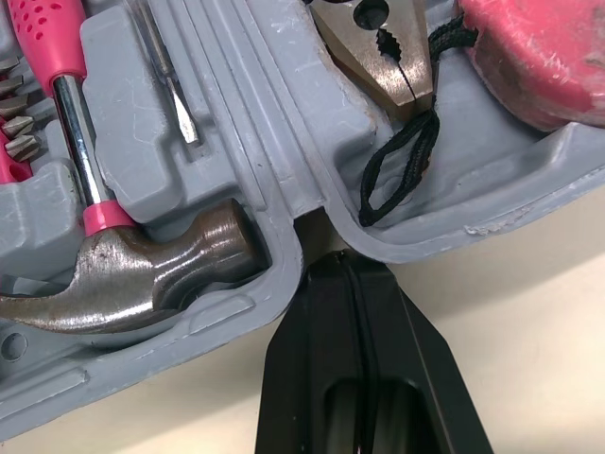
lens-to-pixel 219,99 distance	96 mm.
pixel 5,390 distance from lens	95 mm.
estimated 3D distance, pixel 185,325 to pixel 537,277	90 mm.
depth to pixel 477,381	93 mm.
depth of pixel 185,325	86 mm.
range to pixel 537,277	96 mm.
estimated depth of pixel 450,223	82 mm.
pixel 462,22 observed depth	96 mm.
